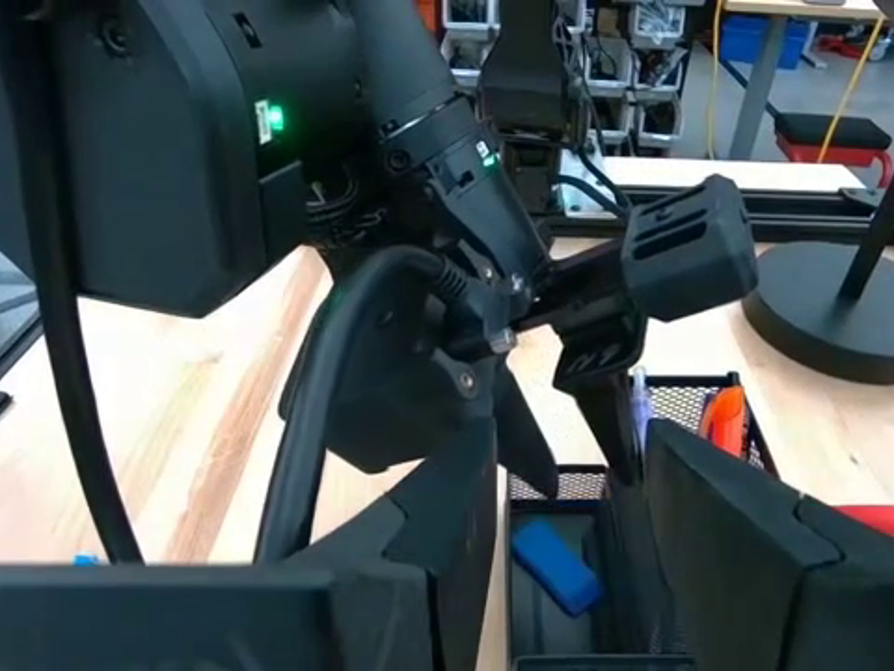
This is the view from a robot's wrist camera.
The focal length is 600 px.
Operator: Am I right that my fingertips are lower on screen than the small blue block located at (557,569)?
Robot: no
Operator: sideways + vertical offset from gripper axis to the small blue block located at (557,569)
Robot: right: 1.3cm; down: 15.5cm
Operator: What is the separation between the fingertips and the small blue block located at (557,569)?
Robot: 21.0cm
